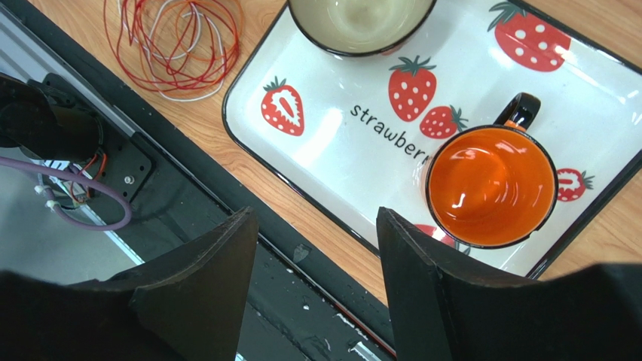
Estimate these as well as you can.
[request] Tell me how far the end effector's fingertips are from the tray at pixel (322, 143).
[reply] Around 0.205 meters, I'd say.
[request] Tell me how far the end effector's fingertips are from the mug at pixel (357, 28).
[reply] Around 0.247 meters, I'd say.
